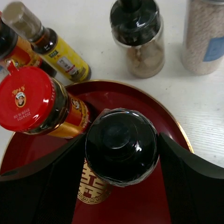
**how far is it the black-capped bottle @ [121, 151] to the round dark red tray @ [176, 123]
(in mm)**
roughly 139 millimetres

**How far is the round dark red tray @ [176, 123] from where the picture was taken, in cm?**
roughly 24.4 centimetres

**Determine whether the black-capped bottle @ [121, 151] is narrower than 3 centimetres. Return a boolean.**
false

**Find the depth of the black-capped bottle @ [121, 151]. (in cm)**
roughly 12.3 centimetres

